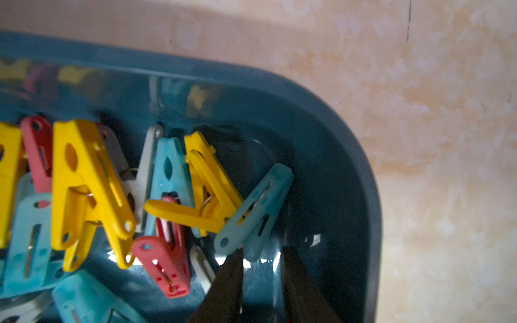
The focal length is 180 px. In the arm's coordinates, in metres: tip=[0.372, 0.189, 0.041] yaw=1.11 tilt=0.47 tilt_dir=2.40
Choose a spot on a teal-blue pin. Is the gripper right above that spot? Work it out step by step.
Teal-blue pin: at (254, 213)
Spot straight below the gripper: (259, 258)
Offset right in the image ~ -0.003 m
Offset up in the image ~ 0.023 m
Image right, in the arm's axes = (cos(yaw), sin(yaw)) = (cos(1.11), sin(1.11)) = (0.445, 0.896)
Image up, in the arm's axes = (-sin(yaw), cos(yaw)) = (-0.896, 0.445)
Move = offset right * image right + offset up * image up = -0.003 * (0.445, 0.896) + 0.023 * (-0.896, 0.445) = (-0.022, 0.008) m
Target = tip + move = (0.372, 0.189) + (-0.022, 0.008) = (0.350, 0.197) m
Length of the move = sqrt((-0.022)**2 + 0.008**2) = 0.023 m
Lined up (within 0.02 m)? 0.023 >= 0.02, so no
